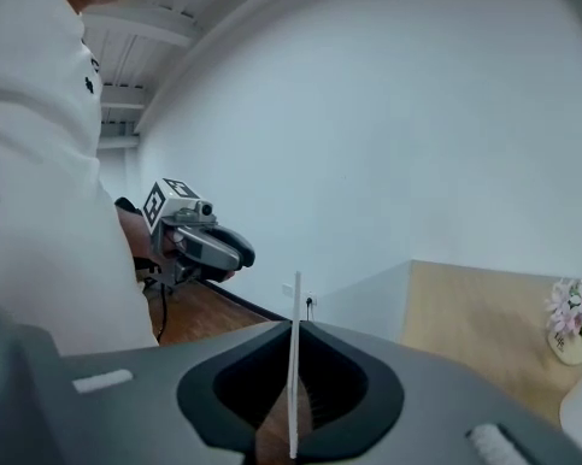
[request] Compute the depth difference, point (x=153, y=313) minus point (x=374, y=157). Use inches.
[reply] 30.6 in.
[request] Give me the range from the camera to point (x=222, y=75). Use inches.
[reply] 47.8 in.
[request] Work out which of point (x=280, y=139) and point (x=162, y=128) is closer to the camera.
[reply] Point (x=280, y=139).
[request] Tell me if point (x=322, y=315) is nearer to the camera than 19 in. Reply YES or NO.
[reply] NO.
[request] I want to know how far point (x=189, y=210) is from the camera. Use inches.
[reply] 10.0 in.
